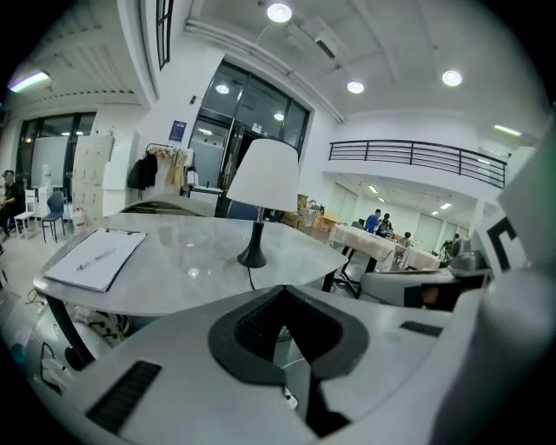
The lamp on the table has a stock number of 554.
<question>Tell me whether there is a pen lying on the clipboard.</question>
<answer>Yes, a pen is lying on the paper on the clipboard.</answer>
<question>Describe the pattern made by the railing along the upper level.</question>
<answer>Parallel horizontal bars</answer>
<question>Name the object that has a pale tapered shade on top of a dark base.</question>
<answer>It is a table lamp.</answer>
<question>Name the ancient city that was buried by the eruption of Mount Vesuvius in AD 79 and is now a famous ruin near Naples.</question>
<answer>The city was Pompeii.</answer>
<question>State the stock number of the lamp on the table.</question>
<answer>The lamp's stock number is 554.</answer>
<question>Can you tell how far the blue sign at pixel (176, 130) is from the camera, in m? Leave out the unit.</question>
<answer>2.13</answer>
